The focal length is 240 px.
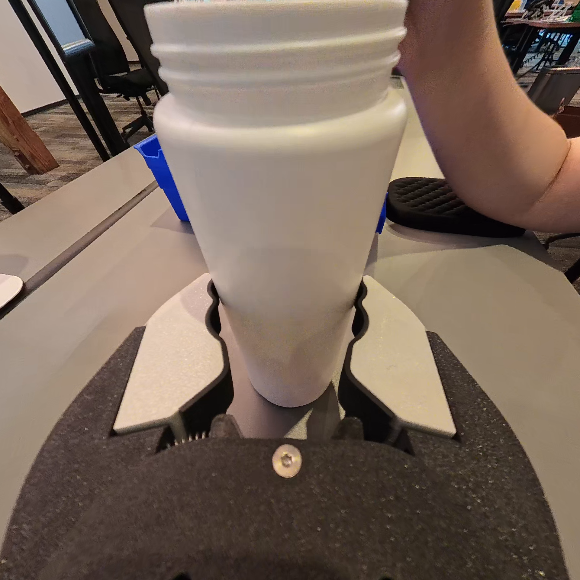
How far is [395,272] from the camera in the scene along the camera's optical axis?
28.2 centimetres

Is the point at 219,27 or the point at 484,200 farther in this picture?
the point at 484,200

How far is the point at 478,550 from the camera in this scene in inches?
1.55

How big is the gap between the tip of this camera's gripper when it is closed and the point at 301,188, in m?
0.088

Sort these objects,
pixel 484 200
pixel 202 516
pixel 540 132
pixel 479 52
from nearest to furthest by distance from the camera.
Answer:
1. pixel 202 516
2. pixel 479 52
3. pixel 540 132
4. pixel 484 200

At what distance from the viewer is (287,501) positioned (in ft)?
0.144

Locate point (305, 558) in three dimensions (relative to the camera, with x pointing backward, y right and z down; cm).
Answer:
(-3.8, 0.2, 4.2)

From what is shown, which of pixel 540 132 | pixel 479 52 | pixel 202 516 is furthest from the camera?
pixel 540 132

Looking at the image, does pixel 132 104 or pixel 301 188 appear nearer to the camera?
pixel 301 188

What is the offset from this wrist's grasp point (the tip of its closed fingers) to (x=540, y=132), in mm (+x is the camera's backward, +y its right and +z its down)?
(-91, 243, -144)

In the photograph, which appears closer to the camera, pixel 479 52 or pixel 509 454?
pixel 509 454

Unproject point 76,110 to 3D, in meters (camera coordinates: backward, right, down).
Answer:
(-1.401, -1.229, -1.036)

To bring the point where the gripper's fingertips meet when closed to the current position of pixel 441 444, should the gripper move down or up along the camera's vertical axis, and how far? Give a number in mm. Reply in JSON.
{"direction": "down", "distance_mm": 44}

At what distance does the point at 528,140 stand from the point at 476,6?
0.432 feet

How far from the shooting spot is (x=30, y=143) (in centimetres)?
206.9

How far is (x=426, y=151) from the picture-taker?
1.692 feet

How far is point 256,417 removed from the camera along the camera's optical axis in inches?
7.21

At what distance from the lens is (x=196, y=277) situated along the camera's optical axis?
0.283 m

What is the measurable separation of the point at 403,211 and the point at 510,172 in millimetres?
110

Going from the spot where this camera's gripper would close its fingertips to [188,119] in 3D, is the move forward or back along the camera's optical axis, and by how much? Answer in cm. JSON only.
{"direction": "back", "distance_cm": 8.9}

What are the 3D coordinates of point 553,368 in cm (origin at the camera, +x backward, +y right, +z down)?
(-20.3, 22.0, 6.5)

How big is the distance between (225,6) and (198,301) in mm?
85

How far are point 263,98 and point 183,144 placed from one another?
0.022m

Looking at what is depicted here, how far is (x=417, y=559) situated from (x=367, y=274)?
10.21 inches

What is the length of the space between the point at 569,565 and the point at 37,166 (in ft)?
11.061

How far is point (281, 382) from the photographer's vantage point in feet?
0.460

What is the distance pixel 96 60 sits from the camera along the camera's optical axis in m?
2.167
